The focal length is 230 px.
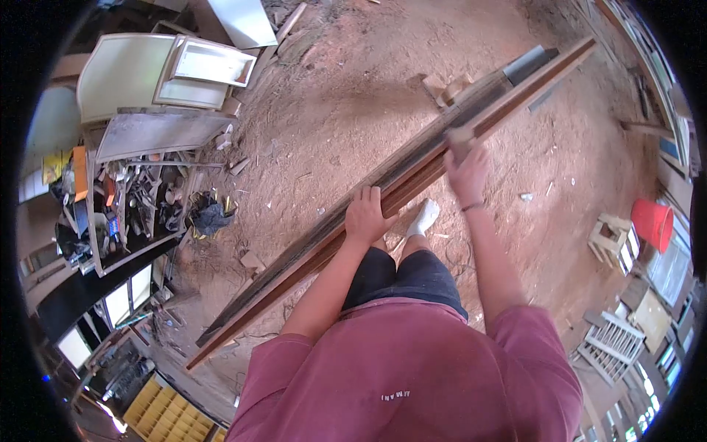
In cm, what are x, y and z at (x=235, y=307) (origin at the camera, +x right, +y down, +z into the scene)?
(-51.0, 31.9, 76.4)

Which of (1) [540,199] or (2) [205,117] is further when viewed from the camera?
(1) [540,199]

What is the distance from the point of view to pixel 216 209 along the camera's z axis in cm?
138.3

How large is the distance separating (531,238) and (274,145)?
72.58 inches

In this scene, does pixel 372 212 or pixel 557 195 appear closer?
pixel 372 212

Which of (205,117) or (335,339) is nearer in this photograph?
(335,339)

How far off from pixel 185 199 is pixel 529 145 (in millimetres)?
2457

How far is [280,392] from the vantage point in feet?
0.712

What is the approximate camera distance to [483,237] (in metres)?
0.430

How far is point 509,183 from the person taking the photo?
4.012ft

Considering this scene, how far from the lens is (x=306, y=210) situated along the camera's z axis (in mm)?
1387

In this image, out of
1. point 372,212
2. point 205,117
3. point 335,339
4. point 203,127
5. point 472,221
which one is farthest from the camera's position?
point 203,127

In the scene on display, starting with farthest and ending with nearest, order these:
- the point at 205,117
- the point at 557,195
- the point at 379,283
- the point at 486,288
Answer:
the point at 557,195, the point at 205,117, the point at 379,283, the point at 486,288

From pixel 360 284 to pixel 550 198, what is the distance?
150.0cm

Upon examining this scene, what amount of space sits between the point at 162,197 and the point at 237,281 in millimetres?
911

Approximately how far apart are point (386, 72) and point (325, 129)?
50.0cm

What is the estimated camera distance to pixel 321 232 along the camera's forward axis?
0.635m

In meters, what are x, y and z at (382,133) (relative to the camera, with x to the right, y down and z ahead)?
(0.112, -0.535, 1.202)

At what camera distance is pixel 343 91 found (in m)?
1.145

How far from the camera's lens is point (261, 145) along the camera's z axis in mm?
1263

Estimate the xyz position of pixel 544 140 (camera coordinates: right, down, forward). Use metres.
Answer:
(1.238, -0.595, 1.078)

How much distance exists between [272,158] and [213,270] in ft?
3.640

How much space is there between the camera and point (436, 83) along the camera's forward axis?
3.384 ft
